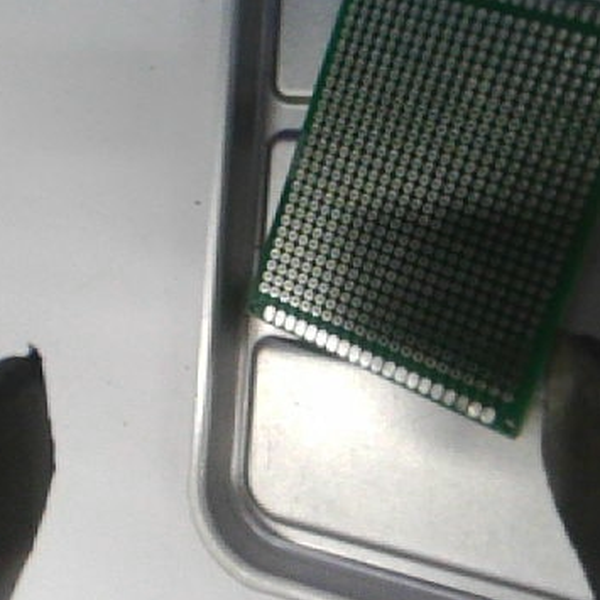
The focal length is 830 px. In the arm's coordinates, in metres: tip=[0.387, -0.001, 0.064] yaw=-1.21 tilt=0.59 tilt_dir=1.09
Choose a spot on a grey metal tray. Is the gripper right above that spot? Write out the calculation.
Grey metal tray: pixel (235, 303)
Spot straight below the gripper: (410, 357)
Gap right in the picture ≈ -0.038 m
Gap up in the picture ≈ 0.010 m
Picture right, in the arm's axes = (cos(yaw), sin(yaw)) = (cos(-1.21), sin(-1.21)) = (0.353, -0.936)
Picture up, in the arm's axes = (-sin(yaw), cos(yaw)) = (0.936, 0.353)
Move = gap right * picture right + gap up * picture up = -0.038 * (0.353, -0.936) + 0.010 * (0.936, 0.353) = (-0.004, 0.039) m
New position = tip + move = (0.387, -0.001) + (-0.004, 0.039) = (0.383, 0.038) m
Distance to move = sqrt((-0.004)^2 + 0.039^2) = 0.039 m
Lined up (within 0.02 m)? 0.039 >= 0.02, so no
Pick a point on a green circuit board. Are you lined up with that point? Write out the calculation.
Green circuit board: pixel (463, 185)
Spot straight below the gripper: (410, 357)
Gap right in the picture ≈ 0.012 m
Gap up in the picture ≈ 0.033 m
Picture right, in the arm's axes = (cos(yaw), sin(yaw)) = (cos(-1.21), sin(-1.21)) = (0.353, -0.936)
Picture up, in the arm's axes = (-sin(yaw), cos(yaw)) = (0.936, 0.353)
Move = gap right * picture right + gap up * picture up = 0.012 * (0.353, -0.936) + 0.033 * (0.936, 0.353) = (0.035, 0.000) m
New position = tip + move = (0.387, -0.001) + (0.035, 0.000) = (0.422, -0.001) m
Distance to move = sqrt(0.035^2 + 0.000^2) = 0.035 m
Lined up (within 0.02 m)? 0.035 >= 0.02, so no
